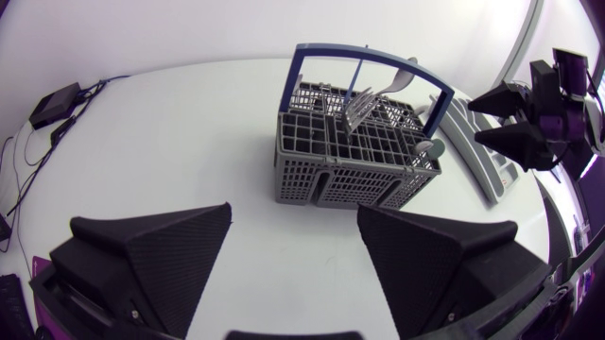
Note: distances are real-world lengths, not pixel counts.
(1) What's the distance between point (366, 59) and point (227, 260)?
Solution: The distance is about 29.6 centimeters.
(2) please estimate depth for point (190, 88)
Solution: 46.8 centimeters, roughly.
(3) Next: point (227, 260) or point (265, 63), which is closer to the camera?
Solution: Point (227, 260) is the nearer one.
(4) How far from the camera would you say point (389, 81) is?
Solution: Close to 62.3 centimeters.
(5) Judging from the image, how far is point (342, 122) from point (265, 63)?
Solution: 40.8 centimeters
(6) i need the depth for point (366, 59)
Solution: The depth is 20.2 centimeters.
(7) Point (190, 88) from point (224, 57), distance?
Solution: Somewhere around 17.0 centimeters.
